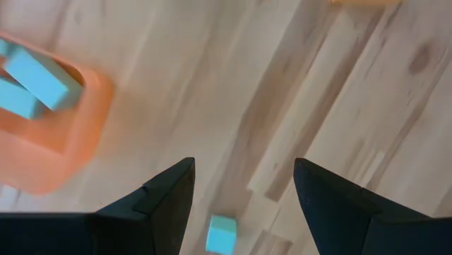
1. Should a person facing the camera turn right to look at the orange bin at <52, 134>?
Yes
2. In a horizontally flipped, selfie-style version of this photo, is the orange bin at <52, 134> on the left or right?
Right
